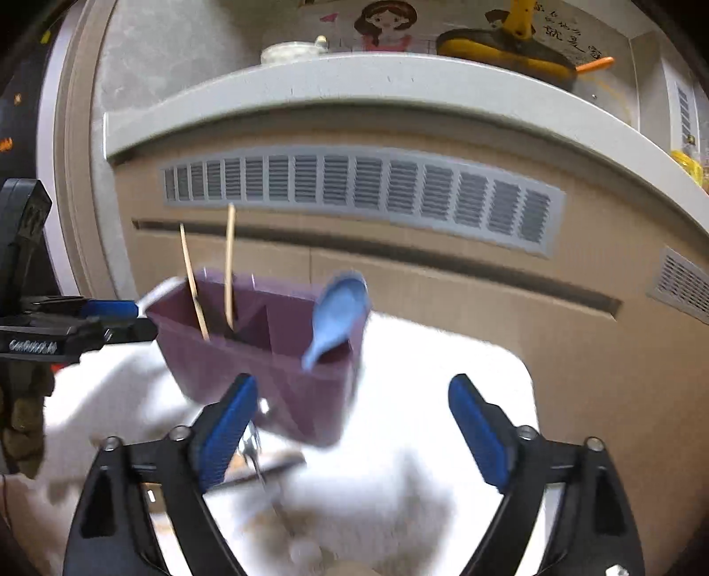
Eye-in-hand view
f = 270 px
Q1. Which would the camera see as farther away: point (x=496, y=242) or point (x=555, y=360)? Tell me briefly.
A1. I think point (x=555, y=360).

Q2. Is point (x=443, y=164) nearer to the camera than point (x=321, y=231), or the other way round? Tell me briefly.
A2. Point (x=443, y=164), it seems.

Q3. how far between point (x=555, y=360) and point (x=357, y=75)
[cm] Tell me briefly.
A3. Looks like 46.4 cm.

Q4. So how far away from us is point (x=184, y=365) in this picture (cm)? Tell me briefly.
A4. It's about 19.7 cm away.

